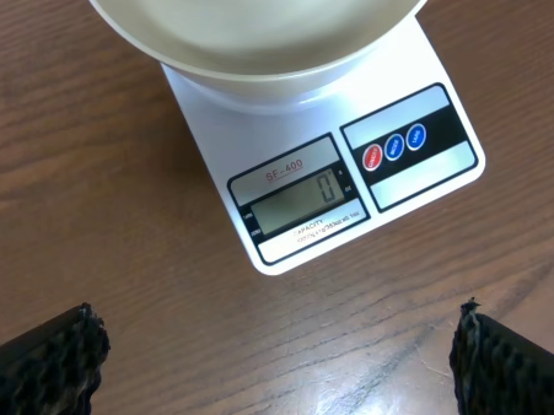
From the fingertips, how far forward (along the gripper axis) is the scale at (291, 200) in centimetres? Tell me briefly.
Answer:
About 13.5 centimeters, forward only.
